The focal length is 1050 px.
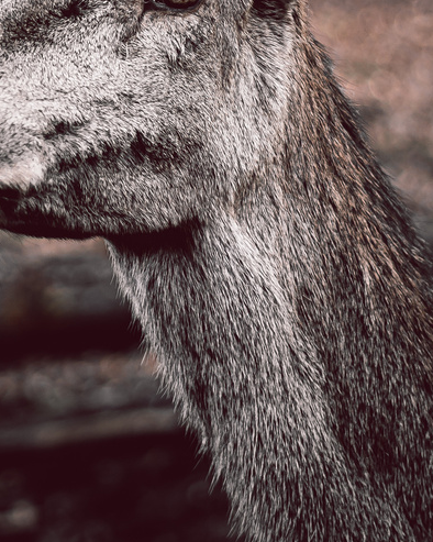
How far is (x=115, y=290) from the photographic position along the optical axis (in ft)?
23.4

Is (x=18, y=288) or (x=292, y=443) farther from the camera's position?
(x=18, y=288)

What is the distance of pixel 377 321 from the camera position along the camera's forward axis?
8.85 ft

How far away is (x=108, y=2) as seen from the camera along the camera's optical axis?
2.55 m

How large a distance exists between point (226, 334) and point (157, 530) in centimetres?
314

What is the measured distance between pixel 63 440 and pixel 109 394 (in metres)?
0.58

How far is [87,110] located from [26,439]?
12.8 feet

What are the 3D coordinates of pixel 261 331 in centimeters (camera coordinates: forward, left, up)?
(265, -11, -15)

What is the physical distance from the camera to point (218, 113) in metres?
2.65

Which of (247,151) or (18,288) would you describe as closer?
(247,151)

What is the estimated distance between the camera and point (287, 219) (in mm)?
2691

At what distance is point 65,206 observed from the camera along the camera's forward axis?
8.26ft

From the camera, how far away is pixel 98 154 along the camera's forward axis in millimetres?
2526

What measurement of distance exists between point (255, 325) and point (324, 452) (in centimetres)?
35

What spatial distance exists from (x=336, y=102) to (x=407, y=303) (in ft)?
1.93

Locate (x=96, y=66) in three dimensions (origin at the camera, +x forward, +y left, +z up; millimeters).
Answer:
(2532, 294, 500)

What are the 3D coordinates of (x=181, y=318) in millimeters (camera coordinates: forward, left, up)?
(2706, 90, -120)

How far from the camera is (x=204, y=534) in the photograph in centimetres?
552

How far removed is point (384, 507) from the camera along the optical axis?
262 cm

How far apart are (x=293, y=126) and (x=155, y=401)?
3886mm

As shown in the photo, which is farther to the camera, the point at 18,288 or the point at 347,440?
the point at 18,288
